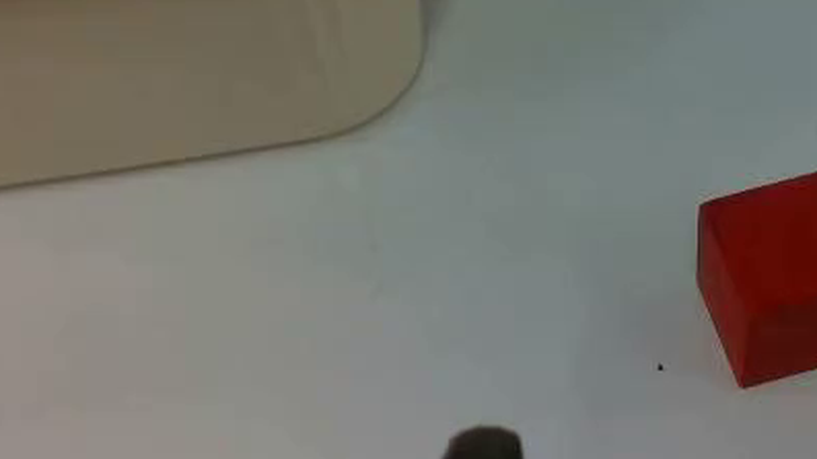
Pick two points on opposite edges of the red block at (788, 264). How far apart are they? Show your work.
Physical size: about 6.4 cm
Endpoints: (767, 185), (816, 366)
Size in the image = sqrt((816 - 767)^2 + (366 - 185)^2) = 188 px
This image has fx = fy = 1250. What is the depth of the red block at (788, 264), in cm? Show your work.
Depth = focal length * physical size / size in the image = 1250 * 6.4 / 188 = 42.6 cm
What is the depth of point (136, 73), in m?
0.462
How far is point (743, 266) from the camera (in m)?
0.399
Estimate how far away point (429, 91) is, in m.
0.536
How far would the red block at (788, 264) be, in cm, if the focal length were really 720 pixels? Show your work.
Depth = focal length * physical size / size in the image = 720 * 6.4 / 188 = 24.5 cm
